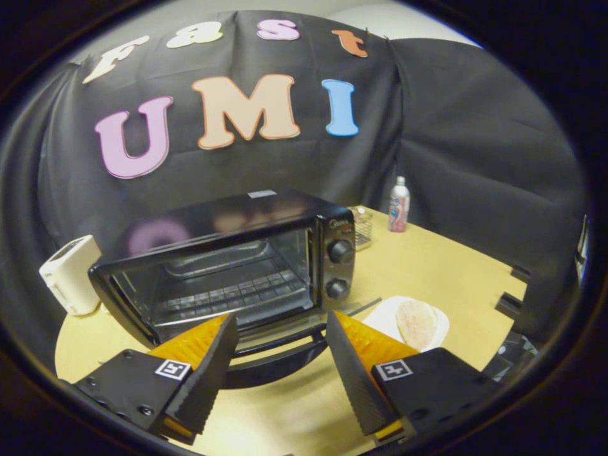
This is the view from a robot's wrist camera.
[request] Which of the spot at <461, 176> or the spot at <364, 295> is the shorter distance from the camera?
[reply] The spot at <364, 295>
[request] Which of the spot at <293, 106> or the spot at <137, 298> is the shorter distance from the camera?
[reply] The spot at <137, 298>
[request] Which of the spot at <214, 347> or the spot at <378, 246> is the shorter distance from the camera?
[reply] The spot at <214, 347>
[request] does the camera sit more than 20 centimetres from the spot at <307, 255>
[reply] Yes
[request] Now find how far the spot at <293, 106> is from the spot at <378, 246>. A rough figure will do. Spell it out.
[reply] Fifty-nine centimetres
